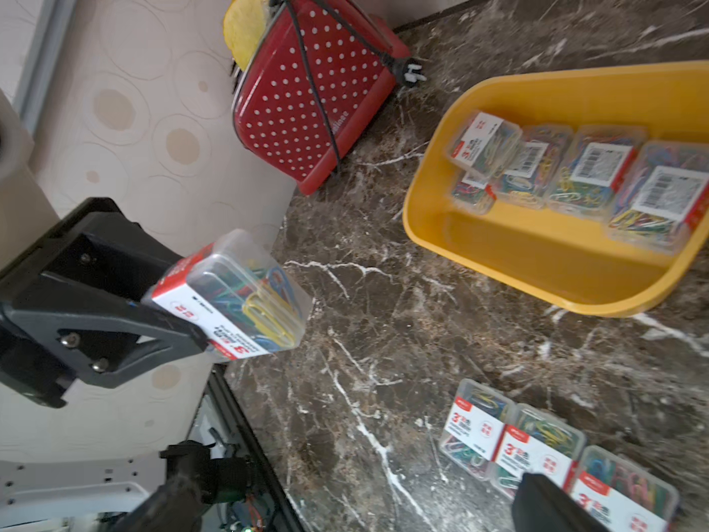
### How far do the arm's fingertips sit from the shallow yellow plastic storage tub at pixel (547, 253) in centimetres?
29.3

